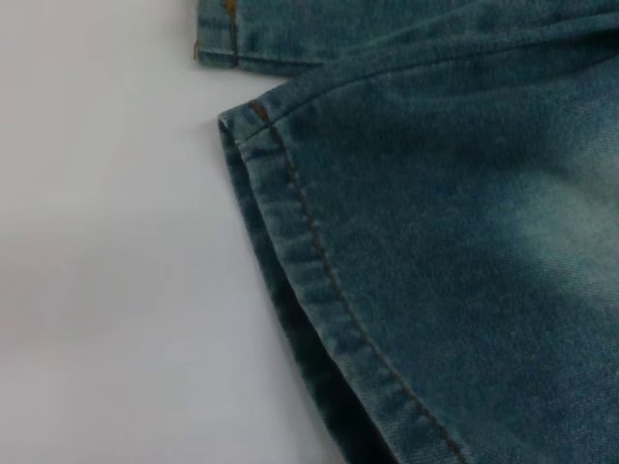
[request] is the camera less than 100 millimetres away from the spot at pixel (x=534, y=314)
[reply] No.
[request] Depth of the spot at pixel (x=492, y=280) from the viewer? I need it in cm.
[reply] Looks like 22.4 centimetres.
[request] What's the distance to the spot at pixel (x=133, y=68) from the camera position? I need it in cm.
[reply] It's about 25.6 centimetres away.
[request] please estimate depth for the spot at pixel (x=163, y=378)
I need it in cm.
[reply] Around 22.8 centimetres.
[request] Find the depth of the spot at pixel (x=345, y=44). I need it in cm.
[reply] Maybe 24.8 centimetres.
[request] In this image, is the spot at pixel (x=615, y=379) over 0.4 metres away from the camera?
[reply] No.
